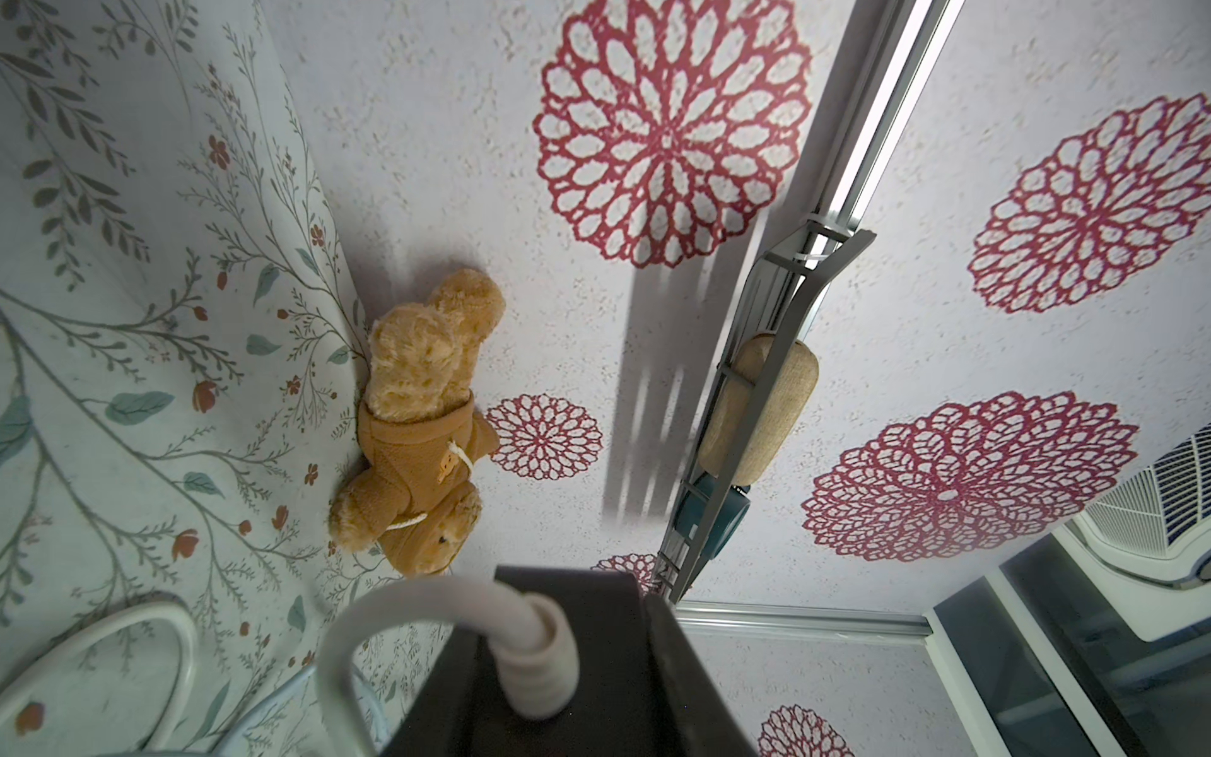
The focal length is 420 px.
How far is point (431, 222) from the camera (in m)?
0.387
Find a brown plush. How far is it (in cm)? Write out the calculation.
Position in the image: (418, 416)
Edges: (394, 566), (461, 270)
Apparent span = √((461 − 394)² + (566 − 270)²) = 303 px
True span ≈ 27.8 cm
Distance from the camera = focal length × true span ÷ apparent span = 420 × 27.8 ÷ 303 = 38.5 cm
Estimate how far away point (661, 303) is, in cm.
43.5
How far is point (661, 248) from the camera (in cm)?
39.7
